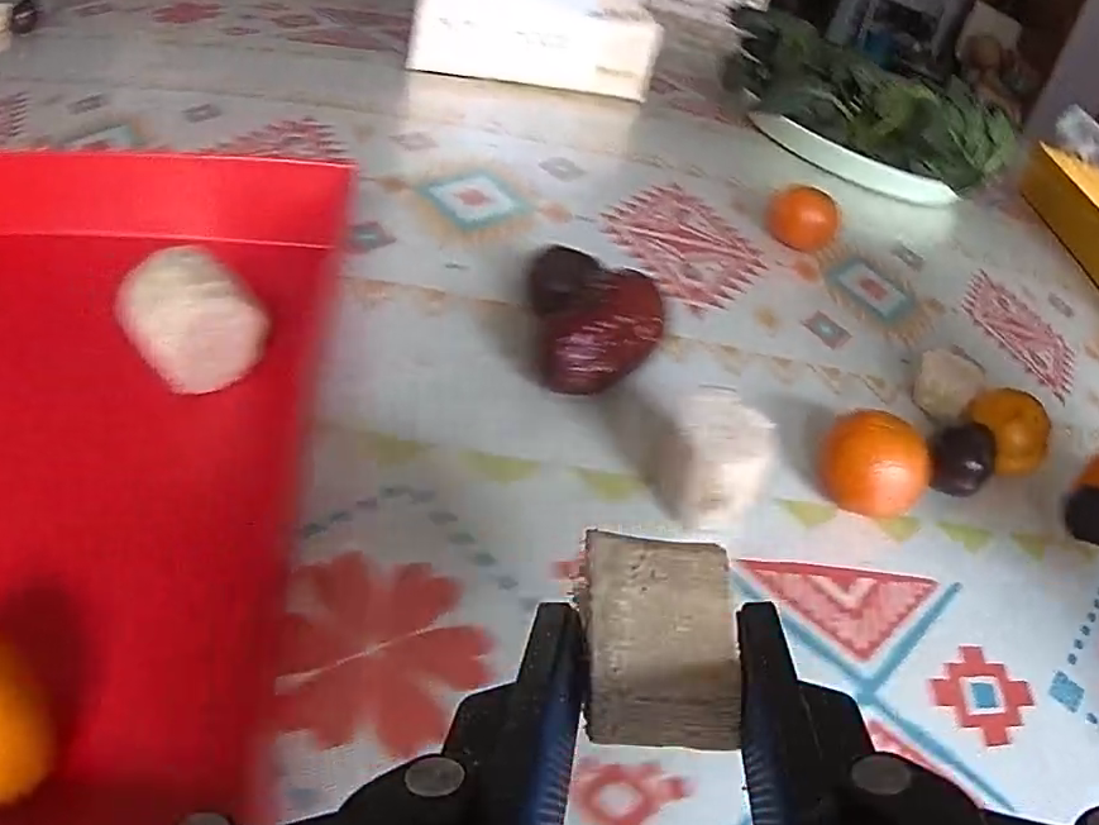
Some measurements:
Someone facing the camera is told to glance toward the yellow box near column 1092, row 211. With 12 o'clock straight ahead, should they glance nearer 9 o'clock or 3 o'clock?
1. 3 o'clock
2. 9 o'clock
2. 9 o'clock
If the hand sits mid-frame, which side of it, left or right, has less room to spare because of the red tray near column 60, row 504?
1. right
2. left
2. left
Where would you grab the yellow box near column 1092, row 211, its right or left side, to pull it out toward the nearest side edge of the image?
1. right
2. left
1. right
